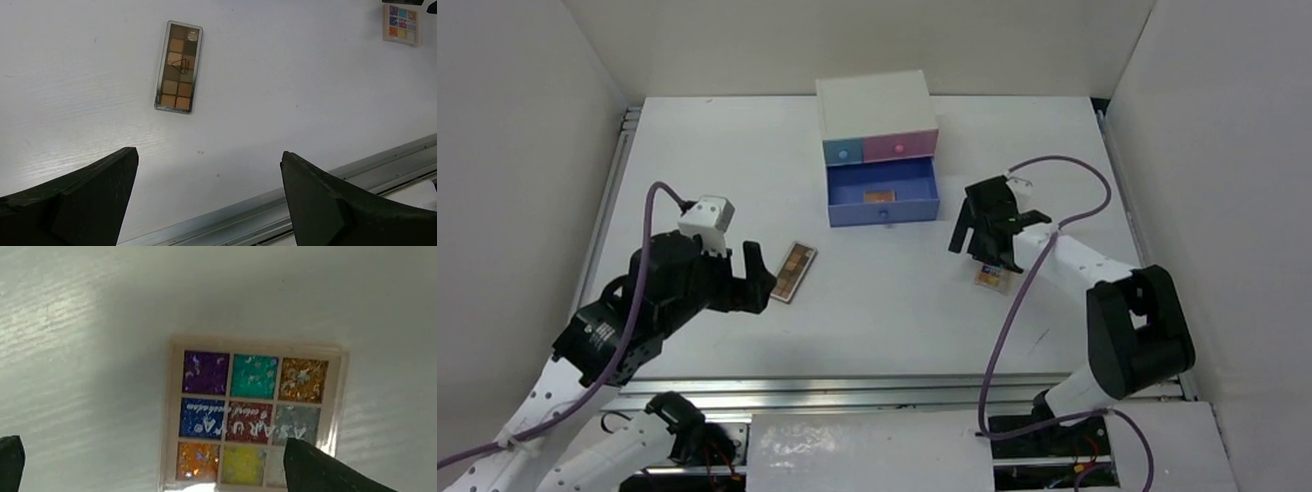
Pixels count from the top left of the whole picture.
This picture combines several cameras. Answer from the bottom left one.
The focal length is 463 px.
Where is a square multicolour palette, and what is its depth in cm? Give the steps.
Pixel: (254, 424)
Endpoints: (167, 417), (336, 431)
Size in the image = √((336 − 167)² + (431 − 417)²) = 170 px
Real size ≈ 7.1 cm
Depth = focal length × real size / size in the image = 463 × 7.1 / 170 = 19.3 cm
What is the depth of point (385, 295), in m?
0.18
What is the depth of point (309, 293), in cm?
17.9
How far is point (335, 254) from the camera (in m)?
0.17
